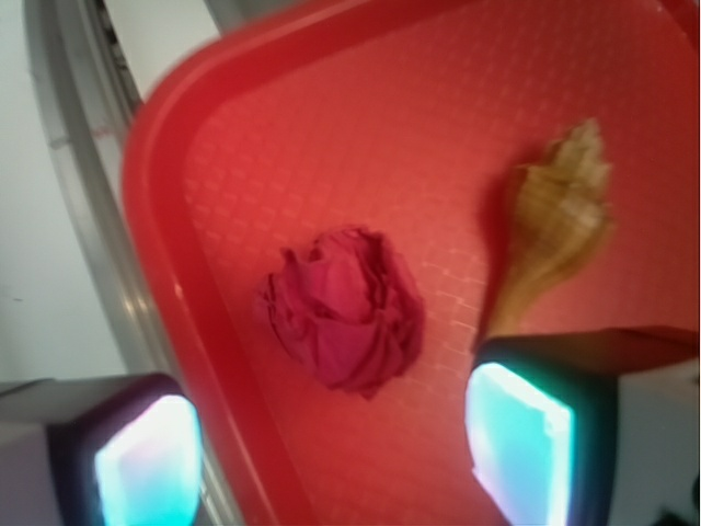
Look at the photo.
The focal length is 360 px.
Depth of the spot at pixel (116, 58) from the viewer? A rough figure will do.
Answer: Approximately 6in
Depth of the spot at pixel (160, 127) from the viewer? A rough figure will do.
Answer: Approximately 5in
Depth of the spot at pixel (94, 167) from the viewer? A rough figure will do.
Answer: Approximately 6in
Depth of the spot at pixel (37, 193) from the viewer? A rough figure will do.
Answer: Approximately 6in
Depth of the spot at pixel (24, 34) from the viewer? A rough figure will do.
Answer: Approximately 6in
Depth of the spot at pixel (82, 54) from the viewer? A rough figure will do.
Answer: Approximately 6in
